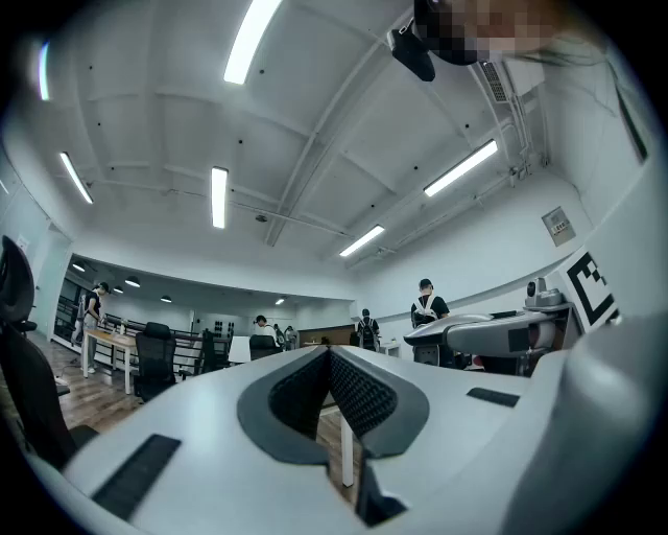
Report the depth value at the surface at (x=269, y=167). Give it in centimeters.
Around 234.9 centimeters.
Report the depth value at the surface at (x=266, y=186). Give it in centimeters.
Around 269.4 centimeters.
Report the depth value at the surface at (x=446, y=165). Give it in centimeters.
Around 213.0 centimeters.
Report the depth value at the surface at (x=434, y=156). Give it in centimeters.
Around 205.4 centimeters.
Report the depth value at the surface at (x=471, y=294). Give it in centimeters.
Around 261.1 centimeters.
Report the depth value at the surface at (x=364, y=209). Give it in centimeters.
Around 328.8 centimeters.
